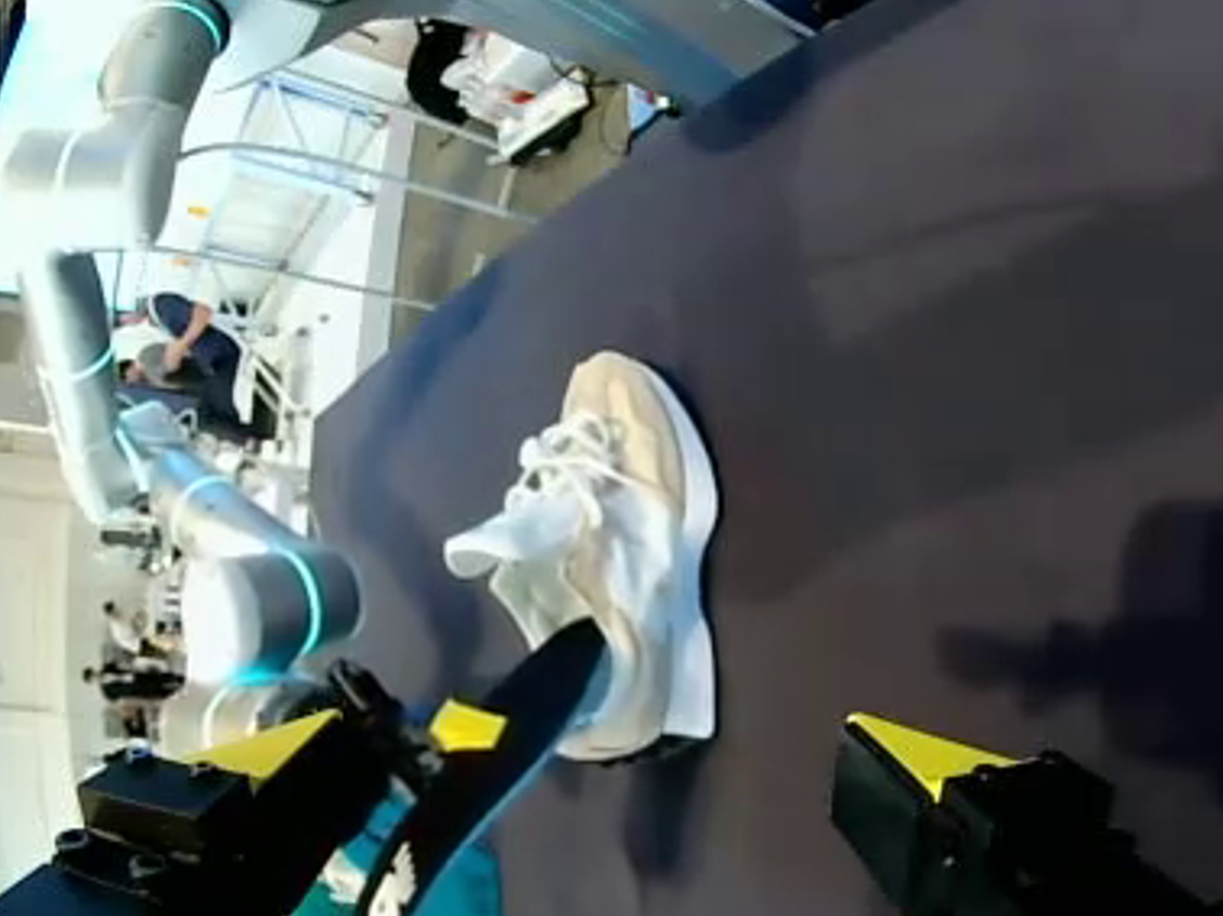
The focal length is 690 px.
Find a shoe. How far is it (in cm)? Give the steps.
Location: (635, 532)
Edge pixels: (444, 556), (703, 556)
Span in pixels = 703 − 444 = 259 px
True span ≈ 16.8 cm
Distance from the camera = focal length × true span ÷ span in pixels = 690 × 16.8 ÷ 259 = 44.8 cm
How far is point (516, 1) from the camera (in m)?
0.69
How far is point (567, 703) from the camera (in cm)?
37.4
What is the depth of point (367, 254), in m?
3.10
